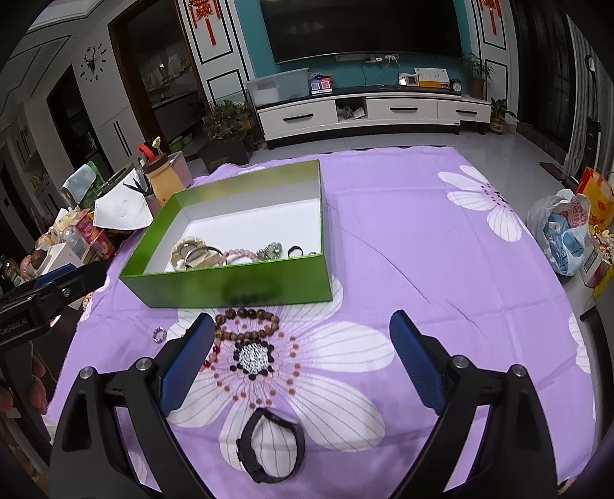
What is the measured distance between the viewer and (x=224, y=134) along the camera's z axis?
178.1 centimetres

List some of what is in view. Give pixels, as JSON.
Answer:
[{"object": "plastic bag", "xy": [568, 234]}, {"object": "red bracelet", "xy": [212, 355]}, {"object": "black band", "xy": [272, 448]}]

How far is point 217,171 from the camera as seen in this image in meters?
0.567

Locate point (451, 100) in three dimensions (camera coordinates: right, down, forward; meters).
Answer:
(1.190, -1.201, 1.349)

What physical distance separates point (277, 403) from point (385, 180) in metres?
0.386

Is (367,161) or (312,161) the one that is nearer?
(312,161)

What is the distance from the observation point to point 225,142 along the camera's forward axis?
64.23 inches

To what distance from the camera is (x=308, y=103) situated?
153.4 centimetres

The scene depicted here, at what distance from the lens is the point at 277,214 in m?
0.385

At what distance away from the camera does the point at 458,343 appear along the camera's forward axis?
18.2 cm

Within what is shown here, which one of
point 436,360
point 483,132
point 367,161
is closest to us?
point 436,360

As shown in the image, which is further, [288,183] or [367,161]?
[367,161]

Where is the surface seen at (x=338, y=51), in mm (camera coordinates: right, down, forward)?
(277, -1594, 1394)

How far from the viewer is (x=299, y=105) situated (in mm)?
1547

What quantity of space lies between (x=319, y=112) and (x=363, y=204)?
61.50 inches

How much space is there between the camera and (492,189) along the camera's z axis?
329 millimetres

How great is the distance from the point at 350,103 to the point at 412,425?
198.8 cm

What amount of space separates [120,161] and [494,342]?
3.442 m
